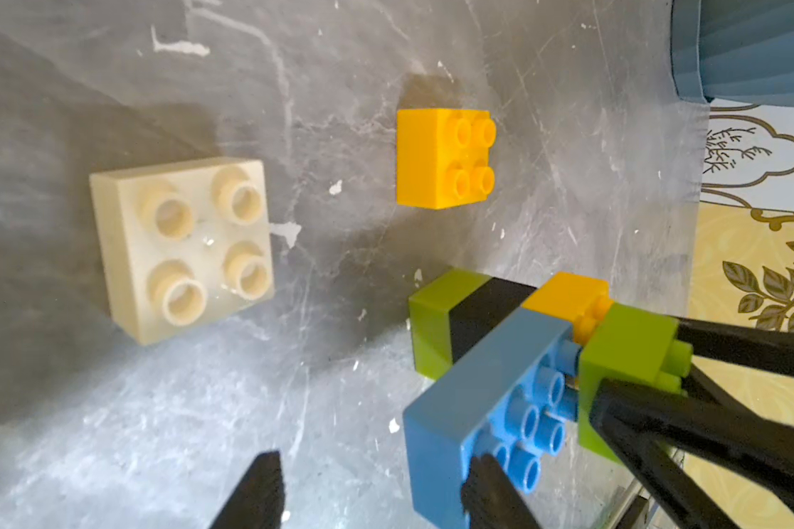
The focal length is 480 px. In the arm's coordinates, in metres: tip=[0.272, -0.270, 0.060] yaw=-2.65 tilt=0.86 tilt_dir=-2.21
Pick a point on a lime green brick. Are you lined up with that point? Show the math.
Lime green brick: at (452, 287)
Where the gripper would land if it went straight down: (229, 390)
Gap right in the picture ≈ 0.091 m
Gap up in the picture ≈ 0.010 m
Picture right, in the arm's axes = (cos(yaw), sin(yaw)) = (cos(-2.65), sin(-2.65)) = (-0.882, -0.472)
Picture up, in the arm's axes = (-sin(yaw), cos(yaw)) = (0.472, -0.882)
Move = gap right × picture right + gap up × picture up = 0.091 × (-0.882, -0.472) + 0.010 × (0.472, -0.882) = (-0.076, -0.052) m
Goal = tip + move = (0.272, -0.270) + (-0.076, -0.052) = (0.196, -0.322) m
Length of the move = √((-0.076)² + (-0.052)²) = 0.092 m
Lined up (within 0.02 m)? 0.092 ≥ 0.02, so no
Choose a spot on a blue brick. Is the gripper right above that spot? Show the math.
Blue brick: at (499, 406)
Where the gripper would land if it went straight down: (229, 390)
Gap right in the picture ≈ 0.044 m
Gap up in the picture ≈ -0.001 m
Picture right, in the arm's axes = (cos(yaw), sin(yaw)) = (cos(-2.65), sin(-2.65)) = (-0.882, -0.472)
Picture up, in the arm's axes = (-sin(yaw), cos(yaw)) = (0.472, -0.882)
Move = gap right × picture right + gap up × picture up = 0.044 × (-0.882, -0.472) + (-0.001) × (0.472, -0.882) = (-0.039, -0.020) m
Goal = tip + move = (0.272, -0.270) + (-0.039, -0.020) = (0.233, -0.290) m
Length of the move = √((-0.039)² + (-0.020)²) = 0.044 m
Lined up (within 0.02 m)? 0.044 ≥ 0.02, so no
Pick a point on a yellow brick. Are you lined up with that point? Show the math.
Yellow brick: at (447, 178)
Where the gripper would land if it went straight down: (229, 390)
Gap right in the picture ≈ 0.070 m
Gap up in the picture ≈ 0.052 m
Picture right, in the arm's axes = (cos(yaw), sin(yaw)) = (cos(-2.65), sin(-2.65)) = (-0.882, -0.472)
Picture up, in the arm's axes = (-sin(yaw), cos(yaw)) = (0.472, -0.882)
Move = gap right × picture right + gap up × picture up = 0.070 × (-0.882, -0.472) + 0.052 × (0.472, -0.882) = (-0.037, -0.079) m
Goal = tip + move = (0.272, -0.270) + (-0.037, -0.079) = (0.235, -0.349) m
Length of the move = √((-0.037)² + (-0.079)²) = 0.087 m
Lined up (within 0.02 m)? 0.087 ≥ 0.02, so no
